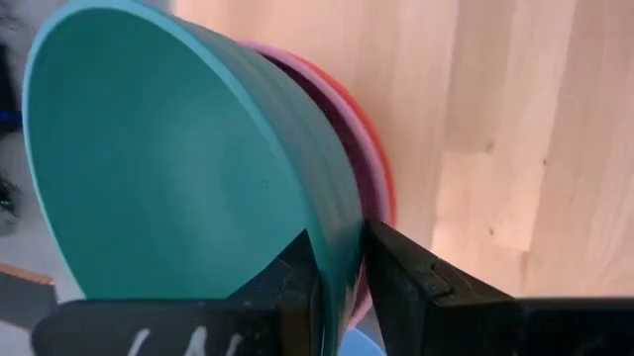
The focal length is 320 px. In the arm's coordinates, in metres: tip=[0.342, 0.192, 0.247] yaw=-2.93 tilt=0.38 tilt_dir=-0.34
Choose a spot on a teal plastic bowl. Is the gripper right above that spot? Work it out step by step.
Teal plastic bowl: at (177, 157)
Spot straight below the gripper: (349, 236)
Offset right in the picture: about -0.093 m
Offset up in the picture: about 0.023 m
Picture right, in the arm's axes = (cos(yaw), sin(yaw)) = (cos(-2.93), sin(-2.93)) = (-0.978, -0.210)
Picture up, in the arm's axes = (-sin(yaw), cos(yaw)) = (0.210, -0.978)
Move = offset right * picture right + offset up * picture up = -0.093 * (-0.978, -0.210) + 0.023 * (0.210, -0.978) = (0.096, -0.003) m
Goal = tip + move = (0.342, 0.192) + (0.096, -0.003) = (0.438, 0.189) m
Length of the move = sqrt(0.096^2 + (-0.003)^2) = 0.096 m
Lined up (within 0.02 m)? 0.096 >= 0.02, so no
